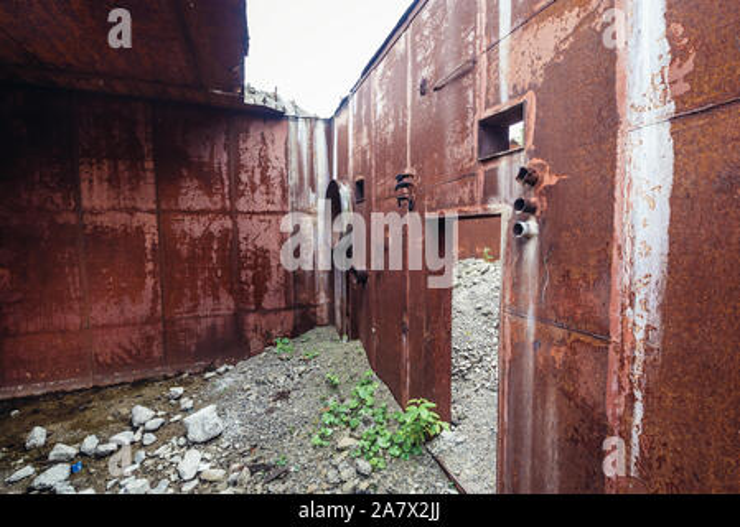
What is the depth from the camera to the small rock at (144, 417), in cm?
380.5
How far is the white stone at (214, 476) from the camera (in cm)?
295.1
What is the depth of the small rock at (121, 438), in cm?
344.9
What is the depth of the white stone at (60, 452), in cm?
321.7
